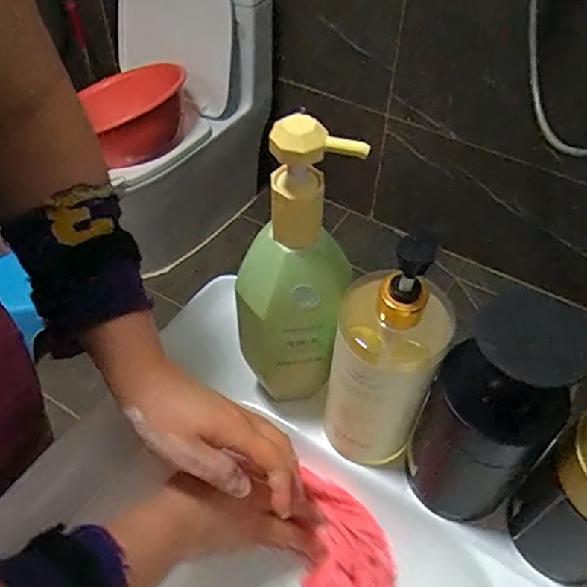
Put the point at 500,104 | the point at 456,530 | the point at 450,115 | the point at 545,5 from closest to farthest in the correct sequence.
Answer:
the point at 456,530
the point at 545,5
the point at 500,104
the point at 450,115

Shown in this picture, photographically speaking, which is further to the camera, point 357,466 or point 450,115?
point 450,115

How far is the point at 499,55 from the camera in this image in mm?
1273

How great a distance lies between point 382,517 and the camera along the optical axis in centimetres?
48.2

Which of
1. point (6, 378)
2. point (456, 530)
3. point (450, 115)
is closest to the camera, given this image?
point (456, 530)

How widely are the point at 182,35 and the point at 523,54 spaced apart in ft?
2.76

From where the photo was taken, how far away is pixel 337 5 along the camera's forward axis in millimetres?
1514

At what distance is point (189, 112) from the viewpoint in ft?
5.01

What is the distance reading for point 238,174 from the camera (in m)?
1.96

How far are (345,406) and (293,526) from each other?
13.4 centimetres

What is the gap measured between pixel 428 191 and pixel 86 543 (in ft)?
4.40

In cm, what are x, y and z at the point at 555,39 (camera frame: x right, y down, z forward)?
(52.0, -50.4, 114.0)

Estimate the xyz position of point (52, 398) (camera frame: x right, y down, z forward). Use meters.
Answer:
(-0.269, 0.118, 0.641)

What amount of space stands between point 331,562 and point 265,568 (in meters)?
0.10

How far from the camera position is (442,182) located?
1502mm

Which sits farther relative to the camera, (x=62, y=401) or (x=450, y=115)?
(x=450, y=115)

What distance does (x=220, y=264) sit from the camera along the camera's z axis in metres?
1.56

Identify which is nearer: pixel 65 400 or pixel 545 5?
pixel 65 400

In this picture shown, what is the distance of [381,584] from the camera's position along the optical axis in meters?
0.46

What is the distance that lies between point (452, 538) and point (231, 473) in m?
0.19

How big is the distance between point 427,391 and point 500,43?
1.09 metres

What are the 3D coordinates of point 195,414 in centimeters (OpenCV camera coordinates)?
(-6.7, 8.3, 39.5)

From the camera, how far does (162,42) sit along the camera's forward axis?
59.41 inches
